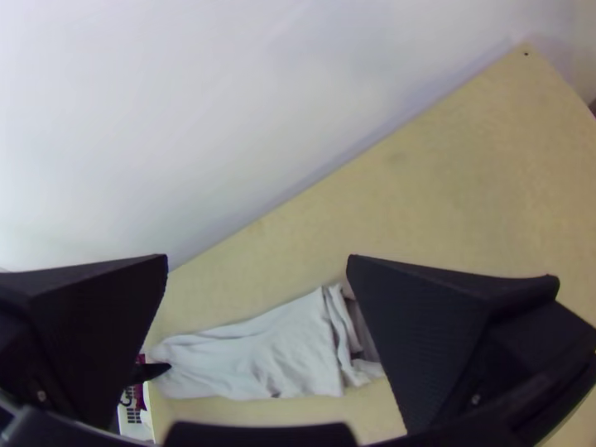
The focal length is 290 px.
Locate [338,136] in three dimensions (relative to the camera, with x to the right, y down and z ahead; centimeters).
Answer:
(8.0, -16.2, 52.1)

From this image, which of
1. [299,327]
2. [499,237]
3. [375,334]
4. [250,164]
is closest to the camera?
[375,334]

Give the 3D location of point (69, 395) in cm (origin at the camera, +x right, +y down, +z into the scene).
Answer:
(-5.1, 4.4, 4.2)

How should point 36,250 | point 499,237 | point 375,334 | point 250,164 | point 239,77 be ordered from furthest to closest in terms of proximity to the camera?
1. point 36,250
2. point 250,164
3. point 239,77
4. point 499,237
5. point 375,334

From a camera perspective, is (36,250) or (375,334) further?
(36,250)

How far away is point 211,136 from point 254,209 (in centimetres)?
26.3

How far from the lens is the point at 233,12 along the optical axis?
0.271m

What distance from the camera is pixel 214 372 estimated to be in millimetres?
529

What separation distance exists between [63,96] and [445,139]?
1.901ft

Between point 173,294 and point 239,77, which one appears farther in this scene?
point 173,294

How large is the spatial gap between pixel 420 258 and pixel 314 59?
315 millimetres

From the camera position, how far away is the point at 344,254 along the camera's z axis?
43.2 centimetres

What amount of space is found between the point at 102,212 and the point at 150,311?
0.633m

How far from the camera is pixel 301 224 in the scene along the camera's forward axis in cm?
50.3

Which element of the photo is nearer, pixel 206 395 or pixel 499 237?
pixel 499 237

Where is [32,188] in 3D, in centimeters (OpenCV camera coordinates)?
(-59.2, -5.8, 42.8)

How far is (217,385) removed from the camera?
1.726 feet

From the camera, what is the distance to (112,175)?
1.550 feet

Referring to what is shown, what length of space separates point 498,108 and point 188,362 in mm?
799

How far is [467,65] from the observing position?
1.327 ft

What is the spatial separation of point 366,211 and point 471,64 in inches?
14.08

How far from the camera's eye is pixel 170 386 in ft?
2.124

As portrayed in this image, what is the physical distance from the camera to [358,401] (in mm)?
349
